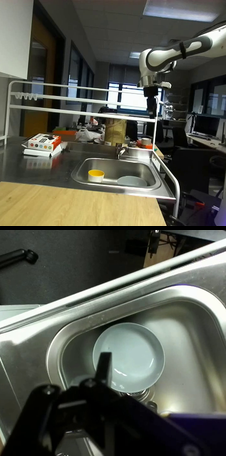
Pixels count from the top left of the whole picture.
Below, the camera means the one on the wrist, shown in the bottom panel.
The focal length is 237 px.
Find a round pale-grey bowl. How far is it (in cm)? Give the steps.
Location: (132, 352)
Opposite edges: (106, 329), (153, 385)
Size in the image = √((153 − 106)² + (385 − 329)²) = 73 px
Real size ≈ 18.3 cm
Depth = focal length × real size / size in the image = 237 × 18.3 / 73 = 59.4 cm
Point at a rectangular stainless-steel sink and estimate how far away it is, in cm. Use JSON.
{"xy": [195, 362], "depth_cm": 63.3}
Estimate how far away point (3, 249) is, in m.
1.338
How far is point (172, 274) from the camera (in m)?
0.446
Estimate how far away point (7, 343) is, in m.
0.488
